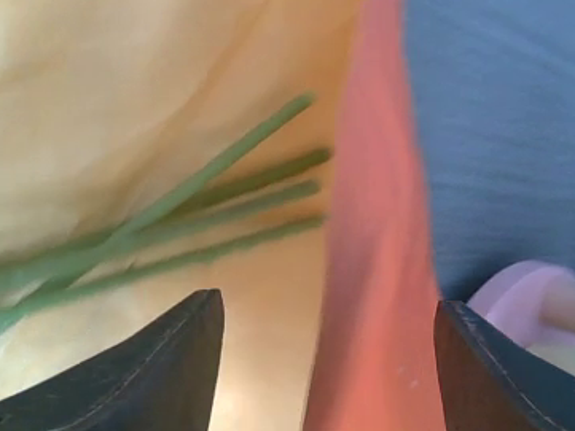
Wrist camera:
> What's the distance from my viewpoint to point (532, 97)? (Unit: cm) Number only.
34.7
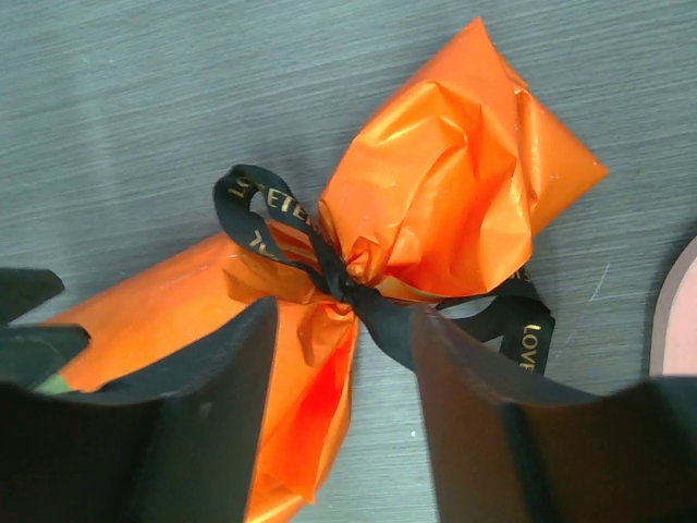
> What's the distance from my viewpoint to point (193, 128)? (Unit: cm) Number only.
30.2
